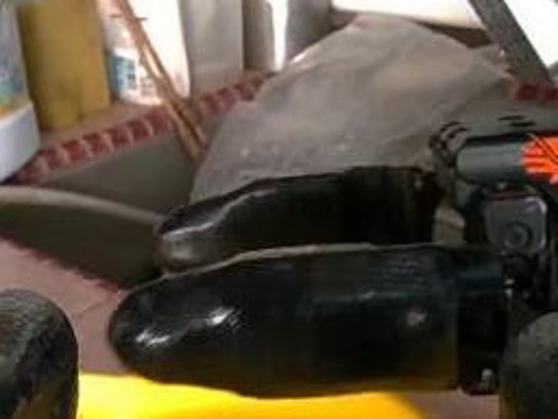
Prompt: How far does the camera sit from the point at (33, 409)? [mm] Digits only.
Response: 81

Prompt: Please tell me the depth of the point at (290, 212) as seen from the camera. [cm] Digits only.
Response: 24.8

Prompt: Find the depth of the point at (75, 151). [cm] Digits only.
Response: 60.3

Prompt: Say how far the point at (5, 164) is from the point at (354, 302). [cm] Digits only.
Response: 41.1

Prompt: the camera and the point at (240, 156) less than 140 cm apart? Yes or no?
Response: yes

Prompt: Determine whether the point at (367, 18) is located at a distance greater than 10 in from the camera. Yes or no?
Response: yes

